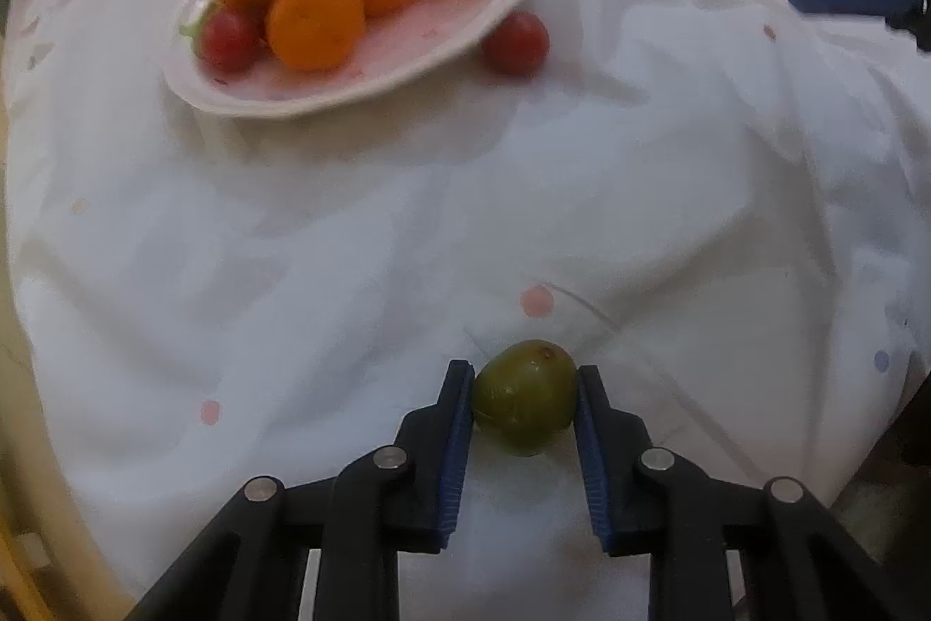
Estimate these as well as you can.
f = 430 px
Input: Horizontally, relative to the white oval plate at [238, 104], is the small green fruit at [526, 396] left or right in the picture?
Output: Right.
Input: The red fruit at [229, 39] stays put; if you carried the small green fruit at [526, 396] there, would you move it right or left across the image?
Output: Left.
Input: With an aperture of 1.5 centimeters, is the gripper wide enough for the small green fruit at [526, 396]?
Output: No.
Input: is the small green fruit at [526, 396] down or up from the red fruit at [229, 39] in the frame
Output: Down.
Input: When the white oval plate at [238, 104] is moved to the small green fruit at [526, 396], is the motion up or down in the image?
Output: Down.
